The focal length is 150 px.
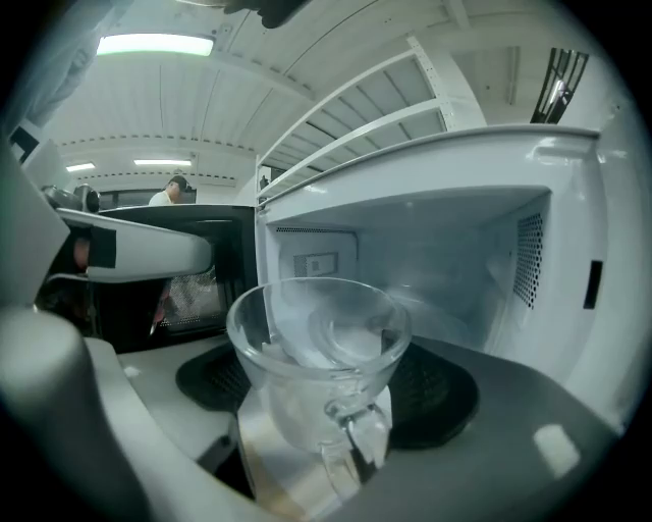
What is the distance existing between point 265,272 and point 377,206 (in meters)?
0.18

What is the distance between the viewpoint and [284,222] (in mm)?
216

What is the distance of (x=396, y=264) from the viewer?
1.137 ft

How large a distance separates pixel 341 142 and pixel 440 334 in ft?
3.15

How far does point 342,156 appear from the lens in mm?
936

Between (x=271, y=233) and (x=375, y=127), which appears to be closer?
(x=271, y=233)

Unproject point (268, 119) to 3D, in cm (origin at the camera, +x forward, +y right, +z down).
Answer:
(191.1, -90.7, -225.0)

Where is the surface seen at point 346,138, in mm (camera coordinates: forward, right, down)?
(717, 123, -663)

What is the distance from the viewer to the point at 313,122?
40.18 inches

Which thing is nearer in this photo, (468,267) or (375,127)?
(468,267)

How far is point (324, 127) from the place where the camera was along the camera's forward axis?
110.0 centimetres

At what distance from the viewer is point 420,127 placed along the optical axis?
22.34 inches

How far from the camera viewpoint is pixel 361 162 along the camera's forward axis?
97 millimetres

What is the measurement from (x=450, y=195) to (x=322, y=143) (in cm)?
169.6

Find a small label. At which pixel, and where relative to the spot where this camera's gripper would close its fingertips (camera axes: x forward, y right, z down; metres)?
(315, 265), offset (0.228, -0.013, -0.038)

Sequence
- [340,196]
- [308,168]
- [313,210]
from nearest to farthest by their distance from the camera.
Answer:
[340,196] → [313,210] → [308,168]

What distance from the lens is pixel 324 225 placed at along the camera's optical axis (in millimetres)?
297

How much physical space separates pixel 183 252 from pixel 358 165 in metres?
0.13
